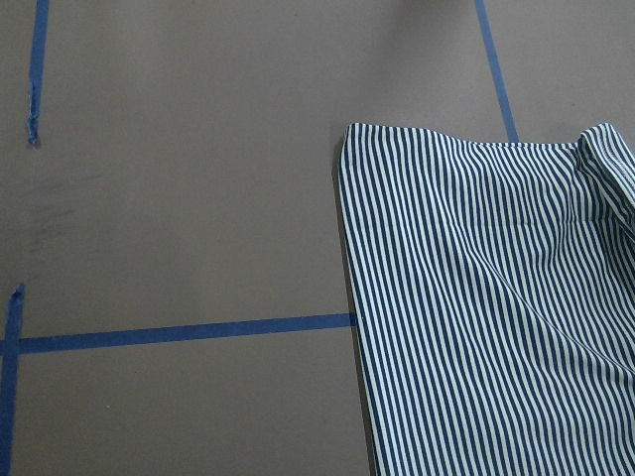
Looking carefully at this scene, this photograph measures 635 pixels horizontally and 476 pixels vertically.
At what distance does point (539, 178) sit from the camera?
0.40m

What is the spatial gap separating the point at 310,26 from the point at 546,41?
23.9 centimetres

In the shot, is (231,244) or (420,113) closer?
(231,244)

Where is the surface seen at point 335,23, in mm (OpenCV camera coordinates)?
(16, -199, 422)

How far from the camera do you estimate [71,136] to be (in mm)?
349

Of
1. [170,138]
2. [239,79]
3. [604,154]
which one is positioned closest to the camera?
[170,138]

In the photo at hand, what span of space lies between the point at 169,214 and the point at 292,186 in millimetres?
96

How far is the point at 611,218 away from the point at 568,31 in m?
0.20

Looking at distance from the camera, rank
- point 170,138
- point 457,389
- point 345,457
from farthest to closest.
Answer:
point 170,138 → point 457,389 → point 345,457

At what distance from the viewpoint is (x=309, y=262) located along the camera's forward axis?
1.152 ft

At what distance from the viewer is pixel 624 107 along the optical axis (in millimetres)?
450

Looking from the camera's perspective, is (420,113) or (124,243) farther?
(420,113)

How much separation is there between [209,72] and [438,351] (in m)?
0.29

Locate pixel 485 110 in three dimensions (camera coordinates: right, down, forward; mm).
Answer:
(153, -119, 422)

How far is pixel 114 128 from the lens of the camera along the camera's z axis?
357mm

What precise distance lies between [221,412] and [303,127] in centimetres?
22.9

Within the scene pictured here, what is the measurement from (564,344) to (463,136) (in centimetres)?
19.1

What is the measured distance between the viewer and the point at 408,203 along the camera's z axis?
0.38m

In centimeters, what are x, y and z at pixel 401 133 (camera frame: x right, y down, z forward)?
(7.1, -9.2, 39.5)

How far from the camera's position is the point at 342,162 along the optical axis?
1.248 feet

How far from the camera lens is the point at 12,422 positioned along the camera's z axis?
0.29m

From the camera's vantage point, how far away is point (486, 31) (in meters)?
0.45
